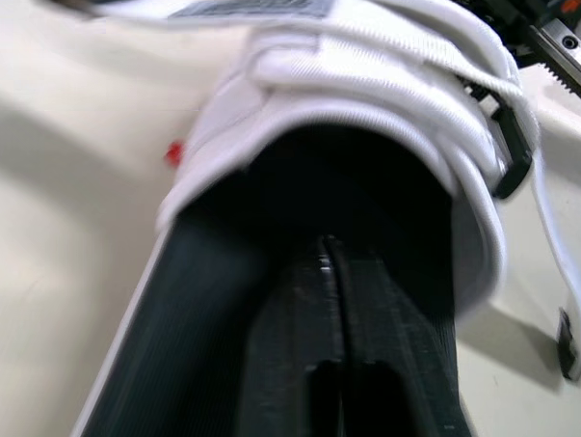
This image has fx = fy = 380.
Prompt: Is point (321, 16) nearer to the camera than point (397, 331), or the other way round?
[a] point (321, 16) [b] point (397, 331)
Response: [b]

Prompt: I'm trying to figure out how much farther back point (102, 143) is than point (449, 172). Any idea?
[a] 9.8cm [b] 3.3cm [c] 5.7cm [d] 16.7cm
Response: [c]

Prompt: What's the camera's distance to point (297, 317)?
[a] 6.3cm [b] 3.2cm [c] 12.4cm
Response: [a]

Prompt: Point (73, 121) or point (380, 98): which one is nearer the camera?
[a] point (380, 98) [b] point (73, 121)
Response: [a]

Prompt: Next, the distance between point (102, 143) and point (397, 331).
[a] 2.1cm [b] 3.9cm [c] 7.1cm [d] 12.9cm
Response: [d]

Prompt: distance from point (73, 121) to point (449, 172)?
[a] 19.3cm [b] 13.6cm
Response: [b]

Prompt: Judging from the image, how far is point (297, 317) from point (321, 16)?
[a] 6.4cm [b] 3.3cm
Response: [a]

